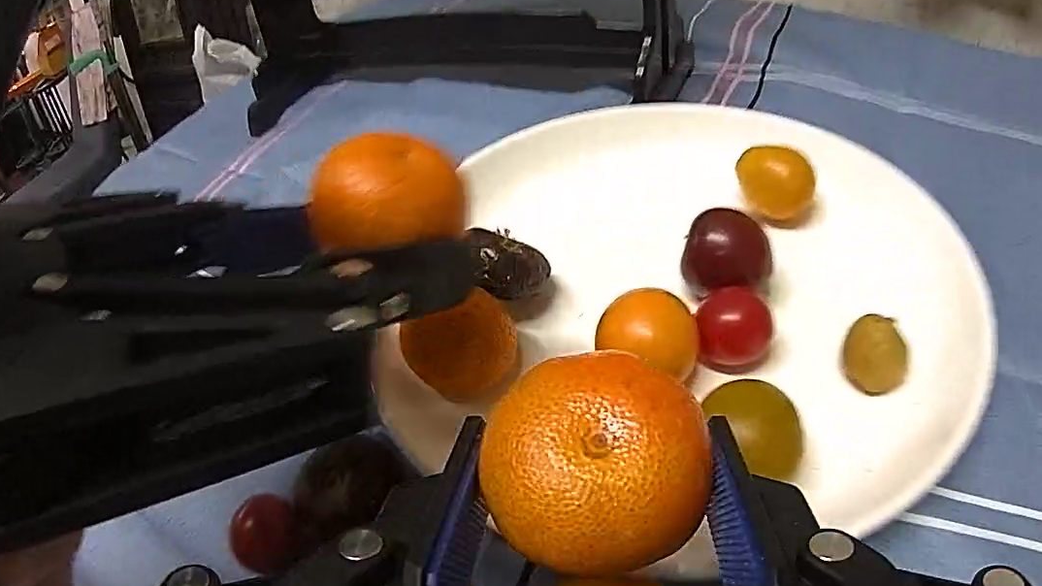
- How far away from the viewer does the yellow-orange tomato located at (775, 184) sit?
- 273 millimetres.
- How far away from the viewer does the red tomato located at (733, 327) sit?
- 212 millimetres.
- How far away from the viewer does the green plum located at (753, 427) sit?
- 167 millimetres.
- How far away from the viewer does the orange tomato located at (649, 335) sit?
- 201 millimetres.
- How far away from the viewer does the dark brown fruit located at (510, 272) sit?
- 235 millimetres.
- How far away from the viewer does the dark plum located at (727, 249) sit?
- 230 millimetres.
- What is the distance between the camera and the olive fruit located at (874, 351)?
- 201 millimetres.
